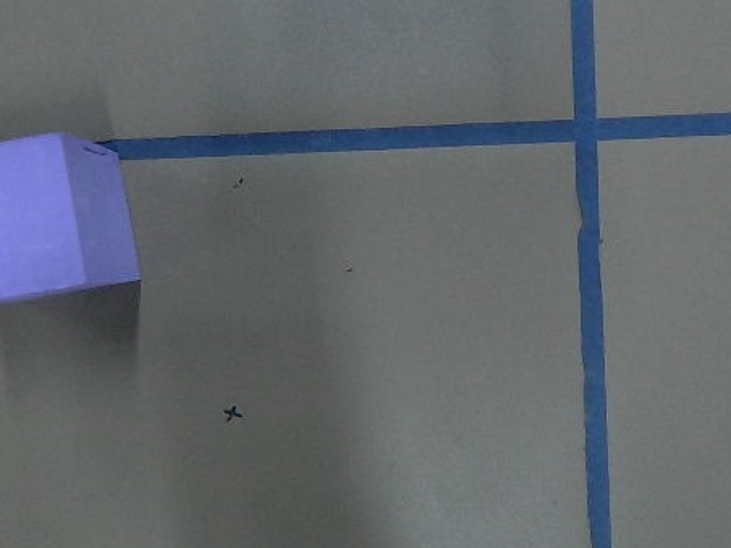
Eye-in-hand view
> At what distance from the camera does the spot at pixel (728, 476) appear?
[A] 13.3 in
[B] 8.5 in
[A] 13.3 in
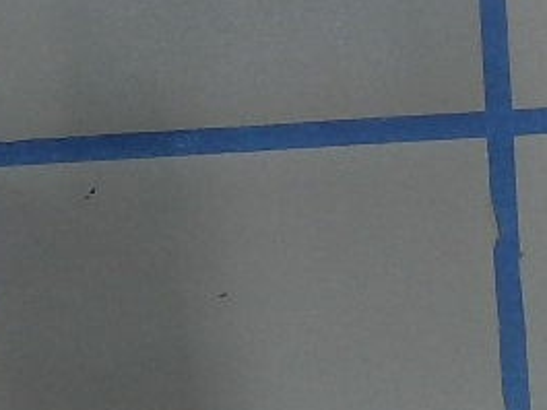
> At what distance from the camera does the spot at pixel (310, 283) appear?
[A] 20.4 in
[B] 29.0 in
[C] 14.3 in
[C] 14.3 in
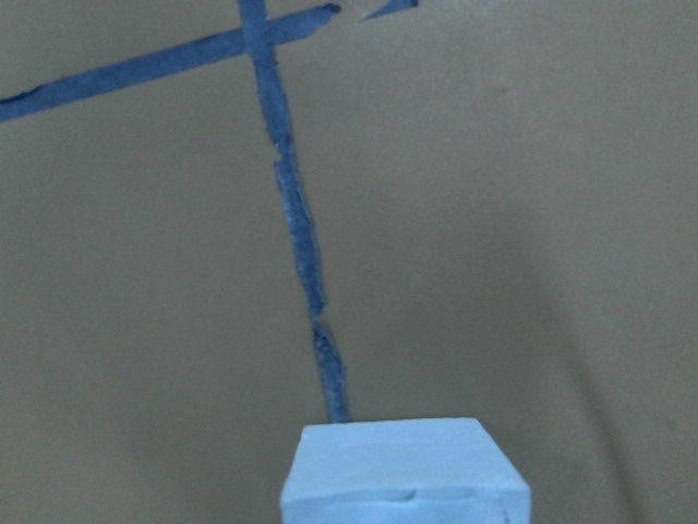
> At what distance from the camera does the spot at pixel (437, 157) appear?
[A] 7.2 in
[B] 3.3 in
[A] 7.2 in
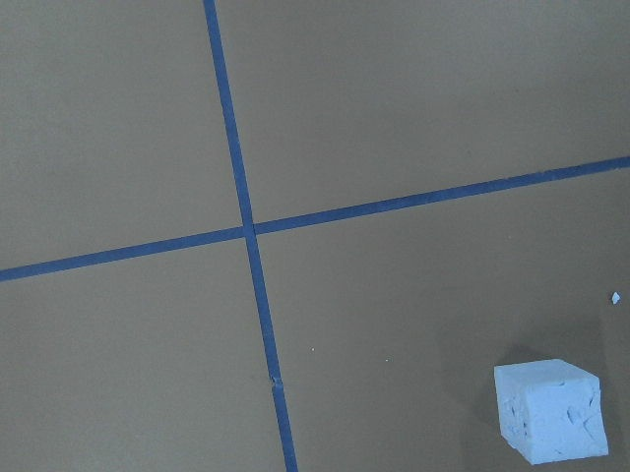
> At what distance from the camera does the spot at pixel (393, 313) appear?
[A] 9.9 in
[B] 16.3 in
[B] 16.3 in
